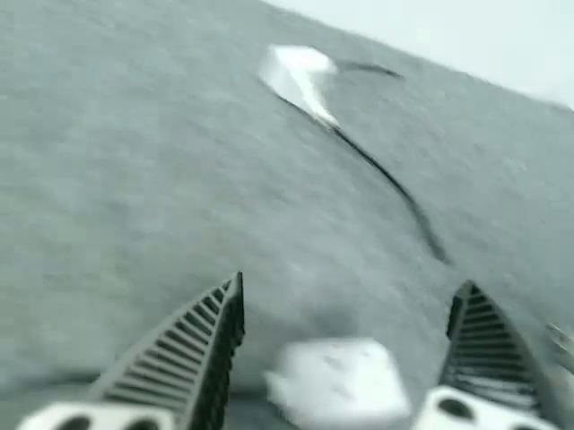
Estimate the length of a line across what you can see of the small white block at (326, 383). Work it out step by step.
Actual size ≈ 6.0 cm
Opposite edges: (269, 385), (401, 382)
Size in pixels = √((401 − 269)² + (385 − 382)²) = 132 px
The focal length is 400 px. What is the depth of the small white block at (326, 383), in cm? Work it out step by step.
Distance = focal length × actual size / size in pixels = 400 × 6.0 / 132 = 18.2 cm
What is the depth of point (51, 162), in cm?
19.8
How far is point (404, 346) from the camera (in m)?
0.22
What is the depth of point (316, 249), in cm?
23.8
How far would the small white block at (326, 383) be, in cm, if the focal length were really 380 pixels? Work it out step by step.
Distance = focal length × actual size / size in pixels = 380 × 6.0 / 132 = 17.3 cm
